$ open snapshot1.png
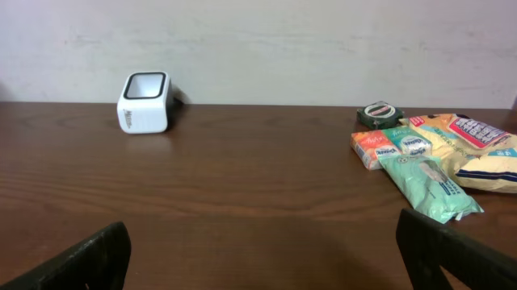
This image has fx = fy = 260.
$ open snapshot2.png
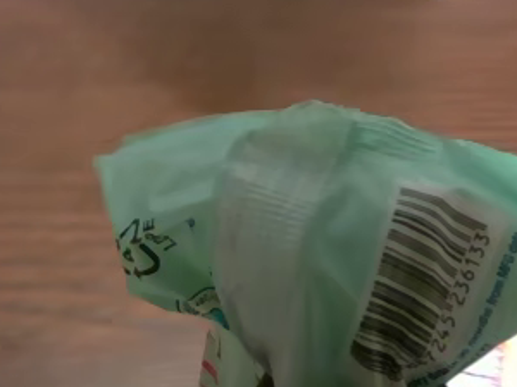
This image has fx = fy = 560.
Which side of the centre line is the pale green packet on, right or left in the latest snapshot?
Right.
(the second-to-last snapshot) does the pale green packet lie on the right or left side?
Right.
